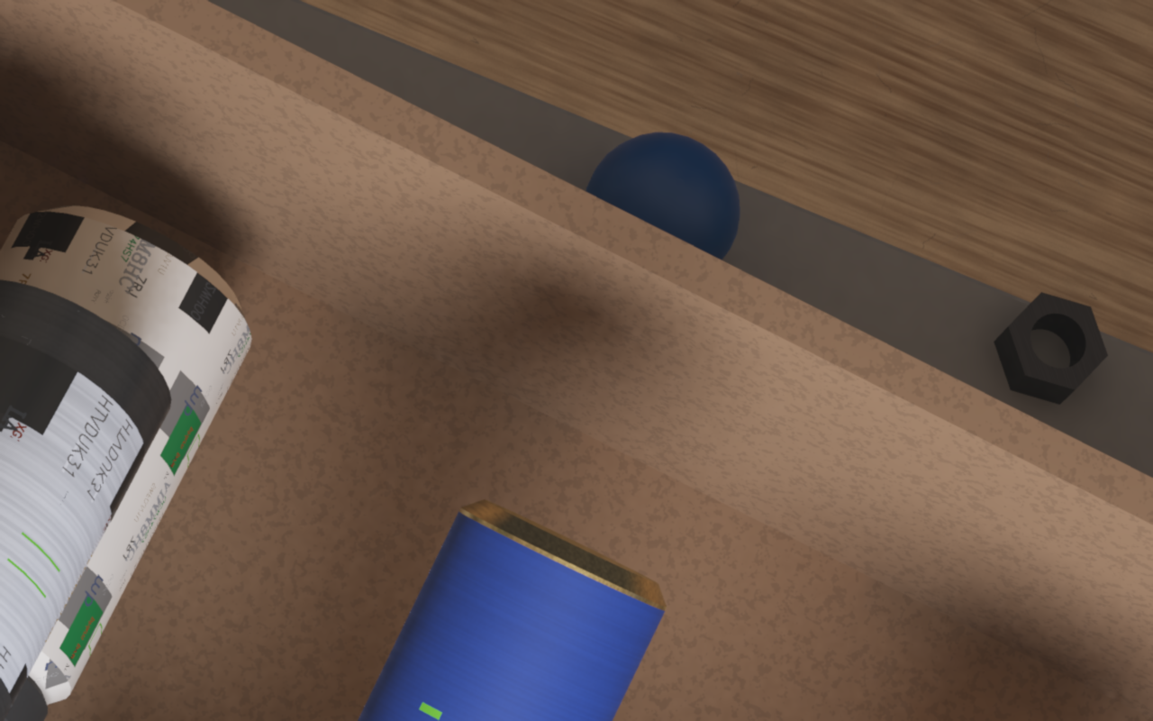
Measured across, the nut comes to 3 centimetres.
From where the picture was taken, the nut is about 109 centimetres away.
